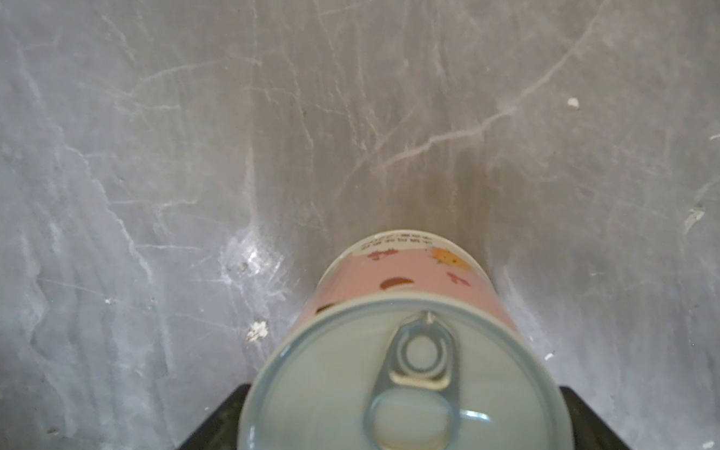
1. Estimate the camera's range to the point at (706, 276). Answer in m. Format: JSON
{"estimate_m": 0.125}
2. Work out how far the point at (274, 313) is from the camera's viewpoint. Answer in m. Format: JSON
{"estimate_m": 0.148}
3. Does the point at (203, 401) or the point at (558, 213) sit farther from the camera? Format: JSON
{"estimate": "point at (203, 401)"}
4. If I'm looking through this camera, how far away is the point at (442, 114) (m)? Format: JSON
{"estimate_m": 0.126}
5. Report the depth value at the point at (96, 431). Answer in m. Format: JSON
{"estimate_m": 0.168}
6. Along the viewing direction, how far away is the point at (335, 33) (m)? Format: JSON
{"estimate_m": 0.126}
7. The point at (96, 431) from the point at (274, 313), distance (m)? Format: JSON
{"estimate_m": 0.091}
